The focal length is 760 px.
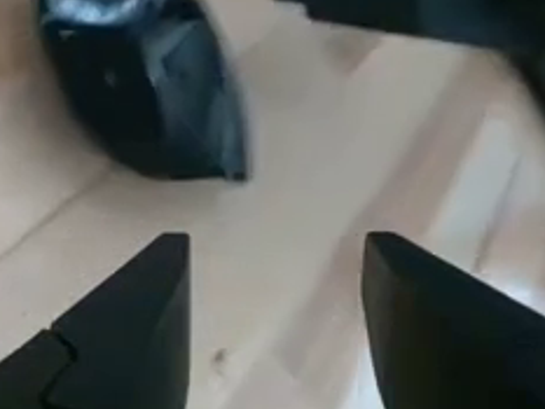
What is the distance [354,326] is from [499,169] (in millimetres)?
215

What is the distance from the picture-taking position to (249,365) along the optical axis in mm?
287

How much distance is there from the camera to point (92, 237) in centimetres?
25.1

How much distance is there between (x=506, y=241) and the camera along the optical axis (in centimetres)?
47.9

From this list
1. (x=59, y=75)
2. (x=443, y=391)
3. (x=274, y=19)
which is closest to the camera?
(x=443, y=391)

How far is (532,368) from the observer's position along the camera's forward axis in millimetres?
70

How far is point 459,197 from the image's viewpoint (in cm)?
45.3

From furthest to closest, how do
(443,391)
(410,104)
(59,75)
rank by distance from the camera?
(410,104)
(59,75)
(443,391)

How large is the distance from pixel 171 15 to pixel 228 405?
0.450 feet

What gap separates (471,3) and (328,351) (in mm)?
167

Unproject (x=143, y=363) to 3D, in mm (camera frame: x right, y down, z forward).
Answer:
(-12, 14, 70)

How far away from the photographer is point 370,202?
38.1 cm

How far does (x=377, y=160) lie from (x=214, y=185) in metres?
0.126

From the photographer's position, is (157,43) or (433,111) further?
(433,111)

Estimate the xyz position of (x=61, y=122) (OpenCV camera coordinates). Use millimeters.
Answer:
(-73, -28, 256)

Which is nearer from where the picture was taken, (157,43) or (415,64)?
(157,43)

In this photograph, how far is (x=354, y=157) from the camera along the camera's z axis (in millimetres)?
383

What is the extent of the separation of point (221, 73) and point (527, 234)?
311 millimetres

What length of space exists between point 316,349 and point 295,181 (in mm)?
74

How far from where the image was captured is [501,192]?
499 millimetres

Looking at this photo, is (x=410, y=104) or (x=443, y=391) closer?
(x=443, y=391)

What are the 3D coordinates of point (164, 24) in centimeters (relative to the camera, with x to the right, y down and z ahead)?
(-3.5, -5.9, 24.1)

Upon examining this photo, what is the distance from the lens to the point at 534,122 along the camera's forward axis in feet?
1.906
